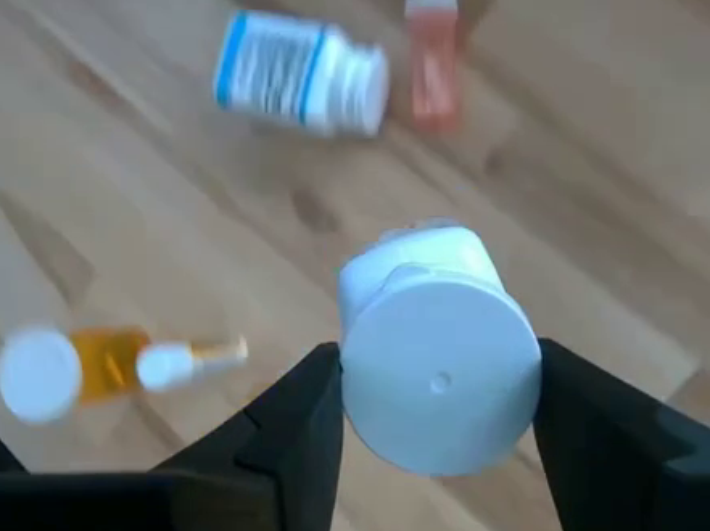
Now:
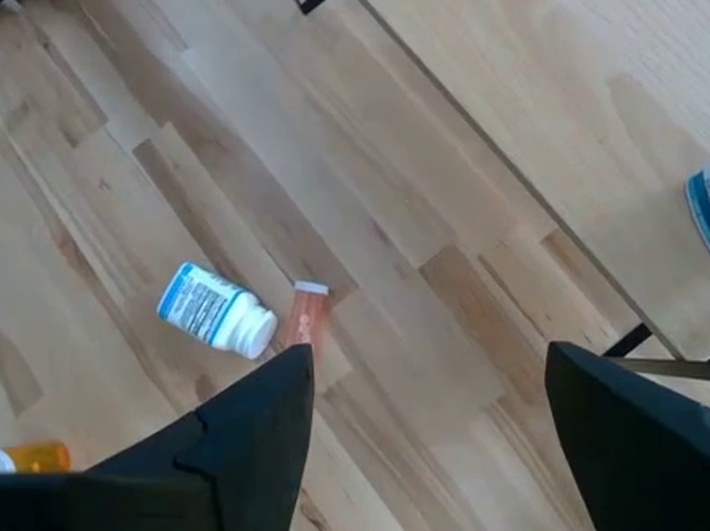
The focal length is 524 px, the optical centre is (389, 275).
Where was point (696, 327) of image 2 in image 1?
out of view
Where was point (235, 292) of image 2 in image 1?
[318, 34]
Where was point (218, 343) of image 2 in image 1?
[314, 116]
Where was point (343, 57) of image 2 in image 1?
out of view
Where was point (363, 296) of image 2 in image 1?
[510, 6]
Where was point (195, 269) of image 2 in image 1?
[252, 16]
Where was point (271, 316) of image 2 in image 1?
[379, 59]
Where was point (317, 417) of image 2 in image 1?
[484, 201]
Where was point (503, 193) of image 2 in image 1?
out of view
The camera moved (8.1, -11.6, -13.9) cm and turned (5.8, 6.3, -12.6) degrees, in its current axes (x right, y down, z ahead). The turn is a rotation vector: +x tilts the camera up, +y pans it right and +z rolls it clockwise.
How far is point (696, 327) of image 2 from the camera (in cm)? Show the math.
Same point in image 1: out of view, so can't triangulate
Depth ≈ 25.6 cm
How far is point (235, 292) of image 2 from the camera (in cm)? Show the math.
Same point in image 1: (318, 34)
Lens distortion: small
Without the rotation = (318, 34) rotated by (-5.8, -6.3, 12.6) degrees = (311, 77)
Shift in y = 77 − 292 = -215 px
Pixels from centre = 77 − 275 = -198 px
Depth = (focal length × move down − pixels from centre × move ahead) / shift = (524 × (-11.6) − (-198) × (-13.9)) / (-215) = (-6078.4 − 2752.2) / (-215) = -8830.6 / (-215) = 41.1 cm
